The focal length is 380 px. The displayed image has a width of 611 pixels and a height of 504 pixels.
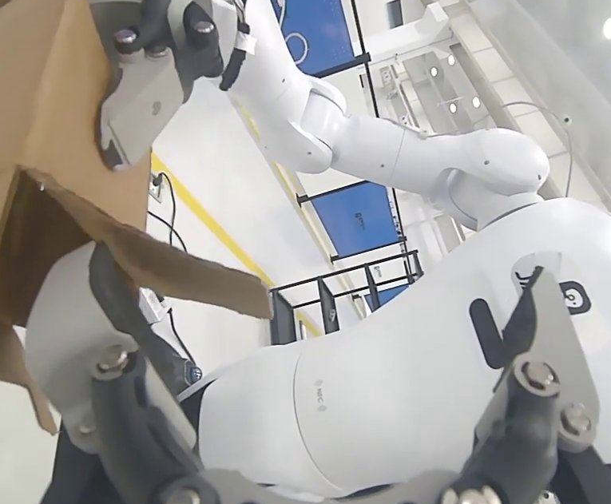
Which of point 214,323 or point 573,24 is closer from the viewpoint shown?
point 214,323

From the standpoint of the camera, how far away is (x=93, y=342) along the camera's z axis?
3.46 inches

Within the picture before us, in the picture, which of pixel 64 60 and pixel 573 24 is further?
pixel 573 24

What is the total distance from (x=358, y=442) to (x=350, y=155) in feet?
1.22

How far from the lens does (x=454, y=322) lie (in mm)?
387

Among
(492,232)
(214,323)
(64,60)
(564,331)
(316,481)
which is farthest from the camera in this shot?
(214,323)

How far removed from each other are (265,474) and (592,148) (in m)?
5.43

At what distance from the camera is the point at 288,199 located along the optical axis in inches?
162.86

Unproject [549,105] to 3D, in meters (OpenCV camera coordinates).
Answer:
(3.204, -1.936, 4.703)

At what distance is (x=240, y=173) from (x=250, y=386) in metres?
2.56

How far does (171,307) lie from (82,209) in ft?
5.22

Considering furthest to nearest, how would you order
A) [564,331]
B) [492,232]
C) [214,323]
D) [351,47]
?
[351,47]
[214,323]
[492,232]
[564,331]

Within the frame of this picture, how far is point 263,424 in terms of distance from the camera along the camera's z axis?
0.50 m

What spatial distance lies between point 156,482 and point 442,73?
6652mm

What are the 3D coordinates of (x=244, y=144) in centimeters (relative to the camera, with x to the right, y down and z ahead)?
(-51.0, -89.7, 322.0)

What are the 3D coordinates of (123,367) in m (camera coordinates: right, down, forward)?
(-0.039, 0.025, 0.084)

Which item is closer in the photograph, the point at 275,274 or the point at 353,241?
the point at 275,274

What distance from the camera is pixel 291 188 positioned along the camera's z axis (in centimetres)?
434.7

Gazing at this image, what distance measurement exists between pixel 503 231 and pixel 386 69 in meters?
6.25

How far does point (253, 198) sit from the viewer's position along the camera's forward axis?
3.08 m

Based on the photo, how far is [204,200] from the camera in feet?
7.33

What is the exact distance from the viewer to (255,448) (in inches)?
19.55

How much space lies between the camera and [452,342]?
0.38 metres
